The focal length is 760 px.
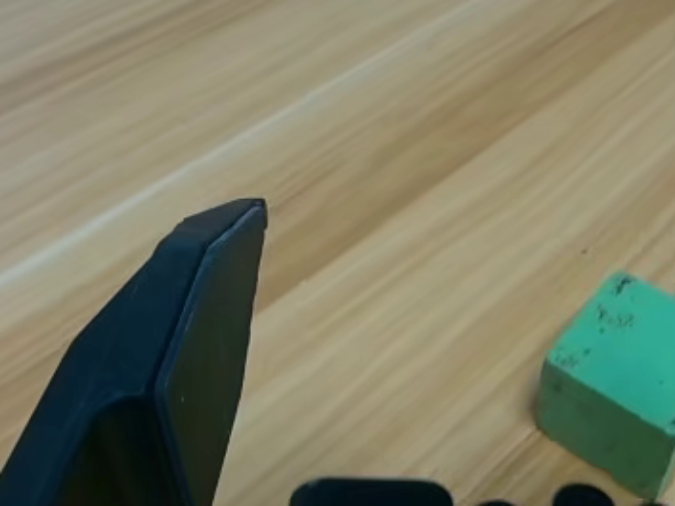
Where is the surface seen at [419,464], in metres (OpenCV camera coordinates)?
(0.024, 0.062, 0.224)

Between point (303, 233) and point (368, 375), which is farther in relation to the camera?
point (303, 233)

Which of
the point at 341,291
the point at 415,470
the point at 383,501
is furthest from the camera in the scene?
the point at 341,291

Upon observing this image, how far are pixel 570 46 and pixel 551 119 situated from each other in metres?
0.06

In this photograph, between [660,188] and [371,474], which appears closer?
[371,474]

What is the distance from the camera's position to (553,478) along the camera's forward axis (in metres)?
0.21

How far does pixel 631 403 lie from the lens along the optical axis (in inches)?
7.36

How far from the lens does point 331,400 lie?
0.801 feet

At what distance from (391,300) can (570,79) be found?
15.1cm

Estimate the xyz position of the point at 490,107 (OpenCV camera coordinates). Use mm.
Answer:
(69, -66, 333)

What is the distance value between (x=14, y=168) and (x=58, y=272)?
0.248 ft

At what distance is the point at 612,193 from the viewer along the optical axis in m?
0.29

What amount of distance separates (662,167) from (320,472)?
180 millimetres

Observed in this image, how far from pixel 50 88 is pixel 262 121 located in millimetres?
120

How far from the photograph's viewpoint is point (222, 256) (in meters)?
0.10

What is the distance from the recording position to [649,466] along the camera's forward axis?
0.20 meters

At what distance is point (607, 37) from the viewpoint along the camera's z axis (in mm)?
357

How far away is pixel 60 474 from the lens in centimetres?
7.1

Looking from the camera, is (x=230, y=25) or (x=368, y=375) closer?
(x=368, y=375)

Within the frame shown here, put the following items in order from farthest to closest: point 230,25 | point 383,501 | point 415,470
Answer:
point 230,25, point 415,470, point 383,501

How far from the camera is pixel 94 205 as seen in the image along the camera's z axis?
326 millimetres

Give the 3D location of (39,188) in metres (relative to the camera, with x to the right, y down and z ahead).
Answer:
(-0.127, -0.029, 0.339)

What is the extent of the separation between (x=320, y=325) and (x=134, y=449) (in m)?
0.19
